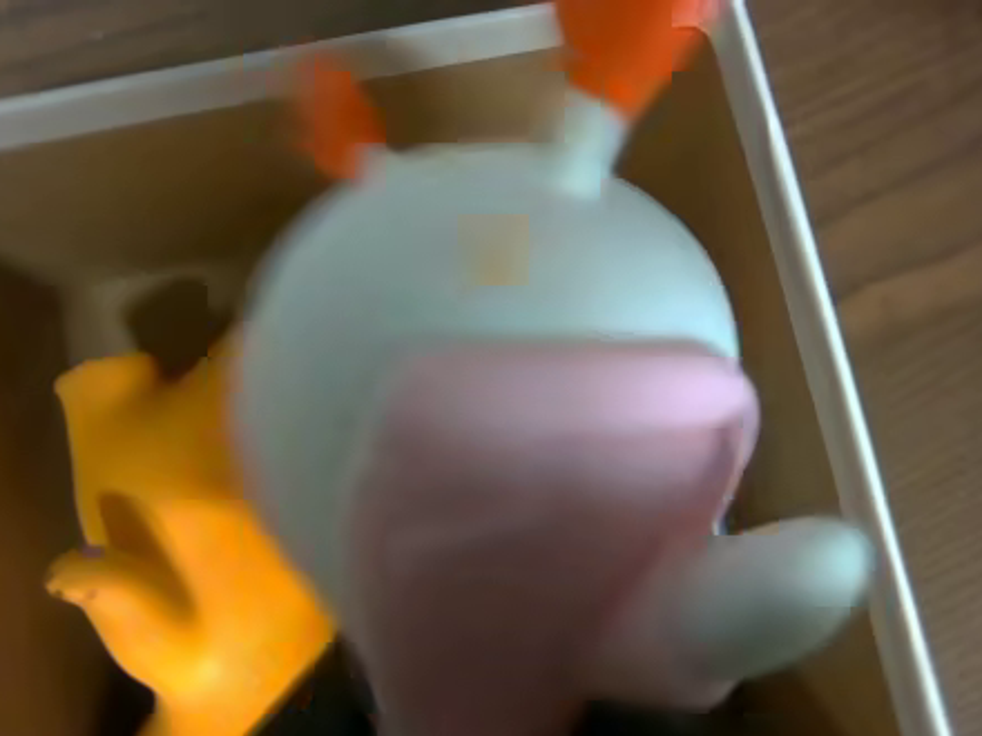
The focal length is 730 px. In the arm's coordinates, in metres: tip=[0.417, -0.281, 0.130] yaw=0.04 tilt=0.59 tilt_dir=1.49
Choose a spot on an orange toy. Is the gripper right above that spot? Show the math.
Orange toy: at (179, 567)
Where the gripper would land: (423, 564)
Gap right in the picture ≈ -0.058 m
Gap up in the picture ≈ 0.004 m
Picture right, in the arm's axes = (cos(yaw), sin(yaw)) = (cos(0.04), sin(0.04)) = (0.999, 0.040)
Picture up, in the arm's axes = (-sin(yaw), cos(yaw)) = (-0.040, 0.999)
Move = gap right * picture right + gap up * picture up = -0.058 * (0.999, 0.040) + 0.004 * (-0.040, 0.999) = (-0.058, 0.002) m
Goal = tip + move = (0.417, -0.281) + (-0.058, 0.002) = (0.359, -0.279) m
Distance to move = sqrt((-0.058)^2 + 0.002^2) = 0.058 m
Lined up (within 0.02 m)? 0.058 >= 0.02, so no
